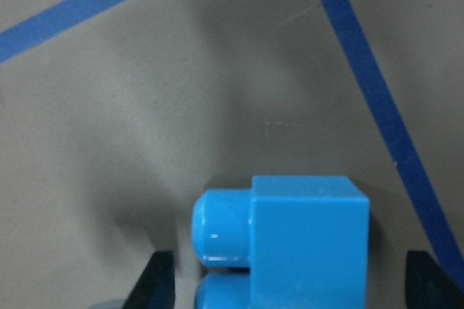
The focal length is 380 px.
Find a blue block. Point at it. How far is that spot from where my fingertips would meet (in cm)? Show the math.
Where the fingertips would meet: at (292, 258), depth ≈ 16.0 cm
Blue block: at (295, 228), depth ≈ 12.2 cm
Forward = object depth - fingertip depth = 12.2 - 16.0 = -3.8 cm
Right of the fingertips ≈ -0.2 cm
Down from the fingertips ≈ -2.3 cm
Distance = √(forward² + right² + down²) = √((-3.8)² + (-0.2)² + (-2.3)²) = 4.4 cm
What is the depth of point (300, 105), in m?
0.15
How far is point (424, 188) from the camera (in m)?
0.16
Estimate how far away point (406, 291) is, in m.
0.15
